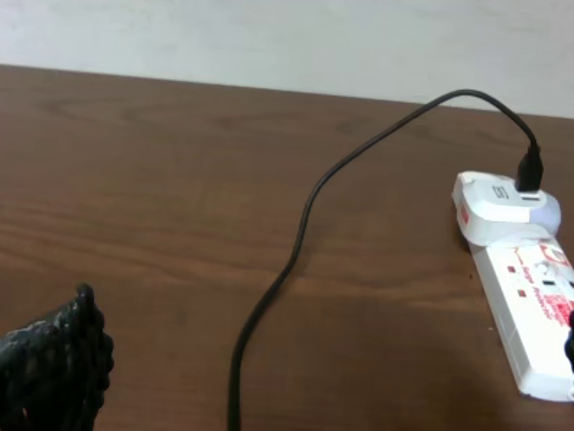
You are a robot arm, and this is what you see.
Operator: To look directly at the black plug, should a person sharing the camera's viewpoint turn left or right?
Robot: right
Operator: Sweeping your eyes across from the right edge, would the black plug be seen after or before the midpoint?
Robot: before
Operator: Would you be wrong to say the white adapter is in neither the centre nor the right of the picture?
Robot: yes
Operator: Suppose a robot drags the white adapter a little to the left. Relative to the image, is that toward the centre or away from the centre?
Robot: toward the centre
